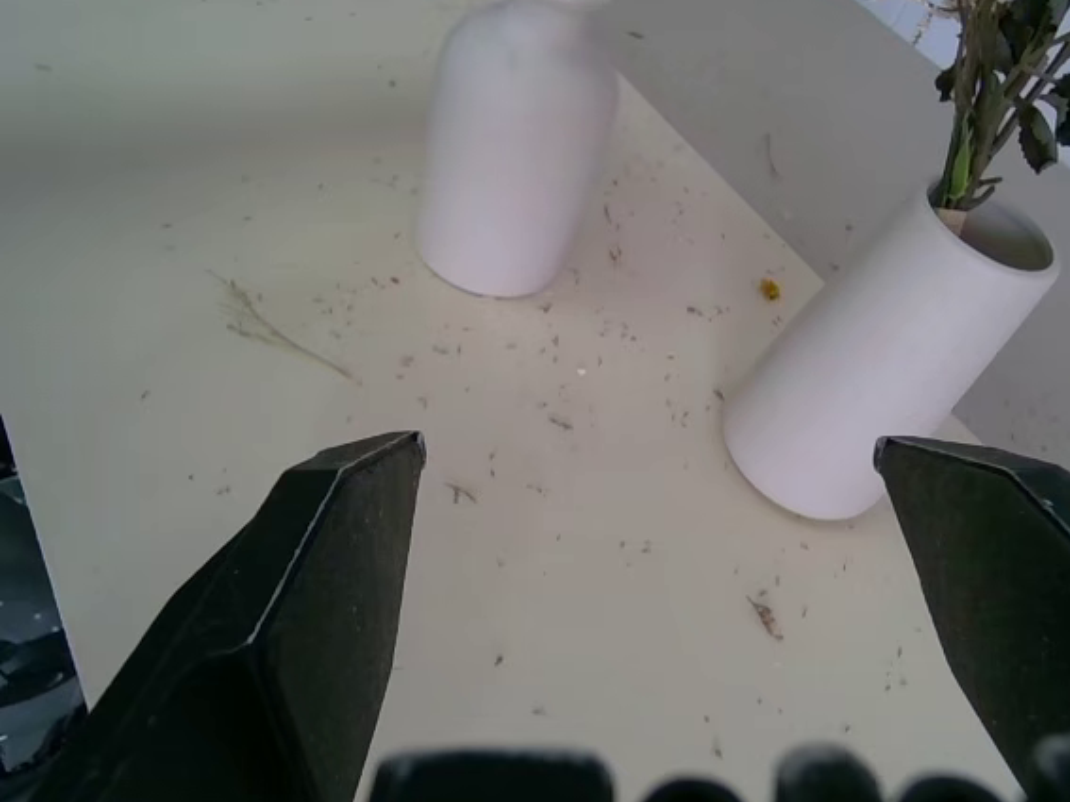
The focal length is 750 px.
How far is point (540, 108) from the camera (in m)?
0.29
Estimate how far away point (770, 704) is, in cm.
27.1
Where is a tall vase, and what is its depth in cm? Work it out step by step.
Location: (521, 117)
Edge pixels: (433, 105), (606, 136)
Apparent size = sqrt((606 - 433)**2 + (136 - 105)**2) = 176 px
Actual size ~ 7.2 cm
Distance from the camera = focal length * actual size / apparent size = 750 * 7.2 / 176 = 30.7 cm
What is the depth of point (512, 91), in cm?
28.3
